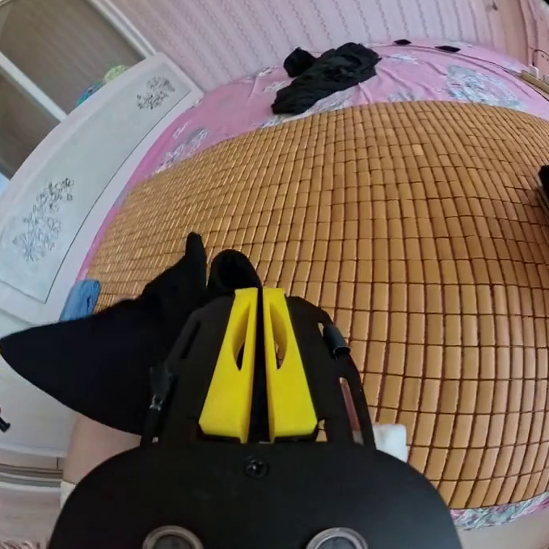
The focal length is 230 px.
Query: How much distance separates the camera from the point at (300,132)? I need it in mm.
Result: Approximately 510 mm
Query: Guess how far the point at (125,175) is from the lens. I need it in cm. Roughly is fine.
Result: Approximately 90 cm
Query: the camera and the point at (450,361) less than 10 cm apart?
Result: No
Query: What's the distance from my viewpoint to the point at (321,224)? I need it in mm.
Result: Approximately 346 mm
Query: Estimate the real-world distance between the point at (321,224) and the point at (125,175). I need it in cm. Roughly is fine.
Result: Approximately 105 cm
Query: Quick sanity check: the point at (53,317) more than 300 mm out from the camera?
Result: Yes
